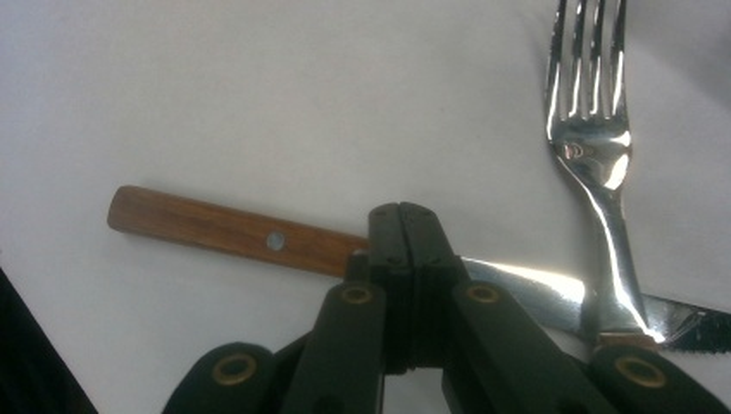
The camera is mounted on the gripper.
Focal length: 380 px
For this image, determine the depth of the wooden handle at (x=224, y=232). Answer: 122 mm
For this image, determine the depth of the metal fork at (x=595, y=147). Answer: 117 mm
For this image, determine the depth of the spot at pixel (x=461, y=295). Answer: 66 mm
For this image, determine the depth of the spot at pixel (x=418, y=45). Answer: 132 mm
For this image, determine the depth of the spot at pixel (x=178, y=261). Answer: 131 mm
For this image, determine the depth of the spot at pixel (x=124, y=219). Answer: 127 mm
